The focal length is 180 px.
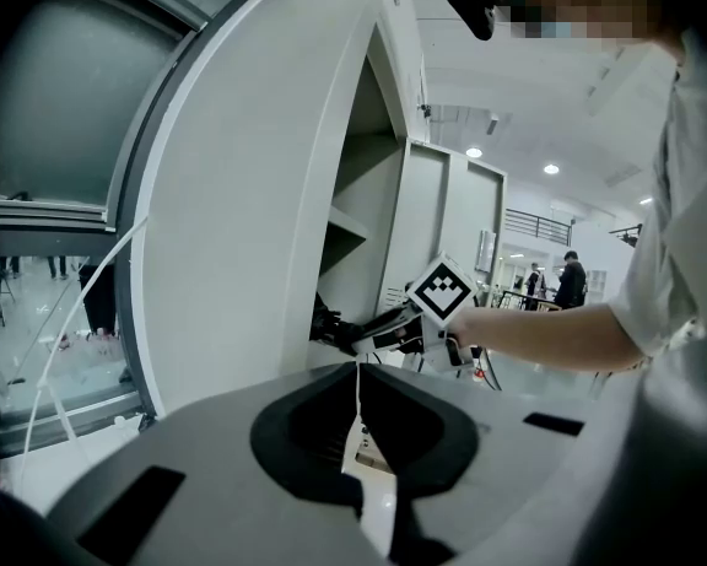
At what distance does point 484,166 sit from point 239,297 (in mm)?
496

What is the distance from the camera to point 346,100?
3.89 inches

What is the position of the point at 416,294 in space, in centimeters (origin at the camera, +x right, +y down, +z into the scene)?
(7.7, 1.4, 22.0)

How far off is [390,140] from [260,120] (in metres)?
0.351

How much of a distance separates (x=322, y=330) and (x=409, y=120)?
44.1 cm

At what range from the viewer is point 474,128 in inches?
125.42

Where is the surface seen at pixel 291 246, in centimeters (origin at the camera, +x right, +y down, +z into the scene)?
(-3.4, -2.0, 9.7)

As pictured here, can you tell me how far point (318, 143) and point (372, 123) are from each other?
336 millimetres

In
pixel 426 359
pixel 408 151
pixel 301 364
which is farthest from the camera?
pixel 408 151

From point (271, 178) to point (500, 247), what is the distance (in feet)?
1.479

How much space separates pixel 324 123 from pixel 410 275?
0.318 m

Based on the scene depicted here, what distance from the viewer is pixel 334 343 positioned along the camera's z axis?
0.301 metres

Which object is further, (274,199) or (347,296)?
(347,296)

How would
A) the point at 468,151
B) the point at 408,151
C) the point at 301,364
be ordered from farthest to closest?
the point at 468,151, the point at 408,151, the point at 301,364

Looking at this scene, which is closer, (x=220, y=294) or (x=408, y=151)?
(x=220, y=294)

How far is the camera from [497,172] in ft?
1.037

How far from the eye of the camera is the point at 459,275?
0.671ft

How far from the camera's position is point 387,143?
1.117 feet

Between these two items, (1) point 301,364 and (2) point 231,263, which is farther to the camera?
(1) point 301,364

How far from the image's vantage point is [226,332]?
0.111 meters

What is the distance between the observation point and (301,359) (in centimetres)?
13.1

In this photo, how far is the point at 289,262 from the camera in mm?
98

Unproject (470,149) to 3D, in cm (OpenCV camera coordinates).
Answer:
(305.1, -345.0, 363.3)
